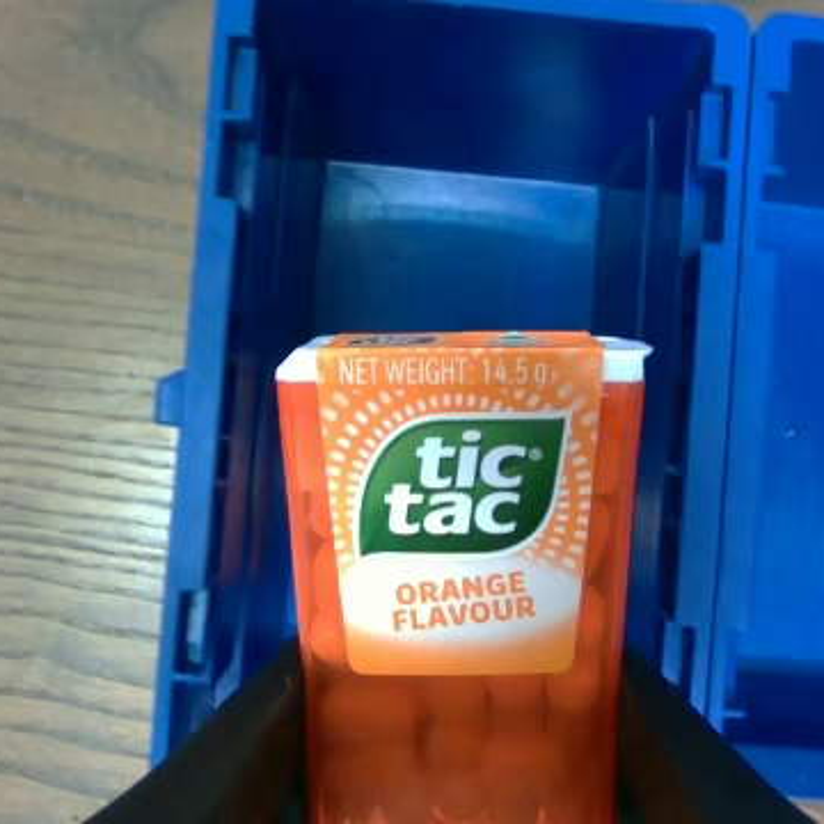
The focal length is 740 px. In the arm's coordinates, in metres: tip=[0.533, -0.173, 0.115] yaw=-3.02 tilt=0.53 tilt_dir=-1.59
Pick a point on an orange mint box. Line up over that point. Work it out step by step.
Orange mint box: at (463, 539)
Spot straight below the gripper: (450, 687)
Error right in the picture ~ 0.000 m
Error up in the picture ~ 0.020 m
Picture right, in the arm's axes = (cos(yaw), sin(yaw)) = (cos(-3.02), sin(-3.02)) = (-0.993, -0.121)
Picture up, in the arm's axes = (-sin(yaw), cos(yaw)) = (0.121, -0.993)
Move = error right * picture right + error up * picture up = 0.000 * (-0.993, -0.121) + 0.020 * (0.121, -0.993) = (0.002, -0.020) m
Target = tip + move = (0.533, -0.173) + (0.002, -0.020) = (0.535, -0.193) m
Distance to move = sqrt(0.002**2 + (-0.020)**2) = 0.02010 m
Lined up already (within 0.02 m)? 0.02010 >= 0.02, so no
